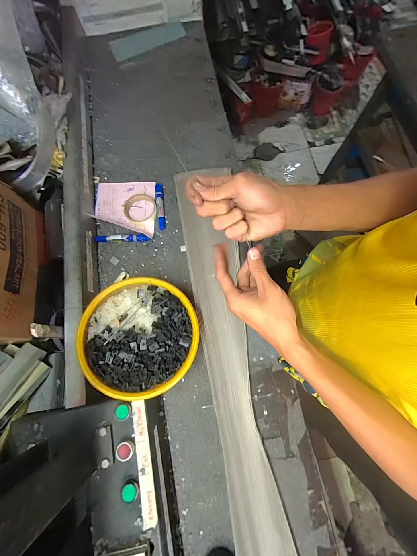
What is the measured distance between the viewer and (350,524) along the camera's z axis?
1.14 metres

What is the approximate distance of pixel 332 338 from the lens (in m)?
0.28

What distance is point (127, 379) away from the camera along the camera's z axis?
1.414 ft

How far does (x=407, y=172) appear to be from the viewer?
0.33 meters

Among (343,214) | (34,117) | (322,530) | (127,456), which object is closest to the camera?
(343,214)

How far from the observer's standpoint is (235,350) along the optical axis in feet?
1.66

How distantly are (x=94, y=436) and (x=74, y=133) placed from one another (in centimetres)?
69.7

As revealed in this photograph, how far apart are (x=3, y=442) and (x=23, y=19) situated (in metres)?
0.94

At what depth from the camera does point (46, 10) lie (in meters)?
0.65

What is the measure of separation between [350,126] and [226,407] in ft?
7.44

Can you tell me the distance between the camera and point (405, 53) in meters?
0.60

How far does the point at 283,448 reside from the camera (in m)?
0.46

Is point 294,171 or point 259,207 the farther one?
point 294,171

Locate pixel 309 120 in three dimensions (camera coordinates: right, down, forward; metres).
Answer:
(0.845, -1.313, 1.876)

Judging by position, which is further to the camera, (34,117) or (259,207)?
(34,117)

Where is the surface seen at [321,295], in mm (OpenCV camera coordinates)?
(158, 24, 317)

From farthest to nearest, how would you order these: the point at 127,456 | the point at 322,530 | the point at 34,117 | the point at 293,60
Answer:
the point at 293,60 → the point at 34,117 → the point at 322,530 → the point at 127,456

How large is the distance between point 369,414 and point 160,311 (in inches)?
14.58

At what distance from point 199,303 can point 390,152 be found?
796 millimetres

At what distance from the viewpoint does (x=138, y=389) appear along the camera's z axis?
421mm

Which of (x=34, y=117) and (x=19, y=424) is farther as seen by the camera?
(x=34, y=117)

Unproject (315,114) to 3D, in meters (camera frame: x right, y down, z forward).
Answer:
(0.905, -1.384, 1.905)

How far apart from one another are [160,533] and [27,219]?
25.66 inches
